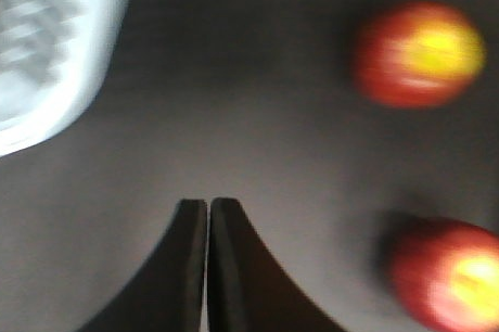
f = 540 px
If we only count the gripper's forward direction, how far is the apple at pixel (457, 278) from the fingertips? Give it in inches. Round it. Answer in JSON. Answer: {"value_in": 7}
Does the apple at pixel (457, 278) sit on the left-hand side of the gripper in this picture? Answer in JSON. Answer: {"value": false}
